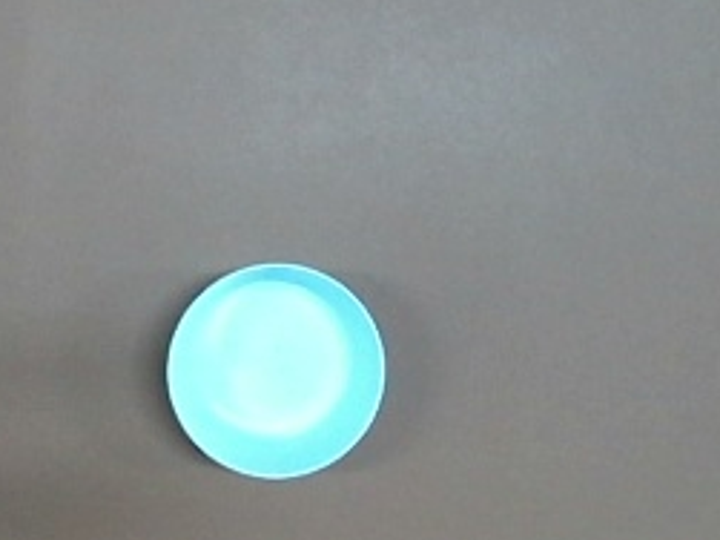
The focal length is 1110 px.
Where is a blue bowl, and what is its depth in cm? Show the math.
Location: (276, 374)
Opposite edges: (164, 371), (385, 371)
Size in pixels = 385 − 164 = 221 px
Physical size ≈ 12.5 cm
Depth = focal length × physical size / size in pixels = 1110 × 12.5 / 221 = 62.8 cm
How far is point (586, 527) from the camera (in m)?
0.672
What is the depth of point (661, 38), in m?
0.636
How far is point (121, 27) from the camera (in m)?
0.636
